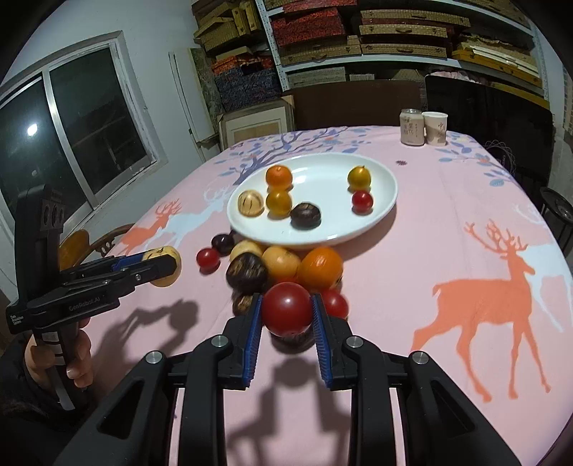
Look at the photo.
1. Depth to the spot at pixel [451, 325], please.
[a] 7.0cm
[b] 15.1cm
b
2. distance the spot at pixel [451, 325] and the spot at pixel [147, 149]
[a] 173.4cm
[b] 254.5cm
a
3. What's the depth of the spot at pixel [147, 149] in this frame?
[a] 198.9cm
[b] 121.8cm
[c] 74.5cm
b
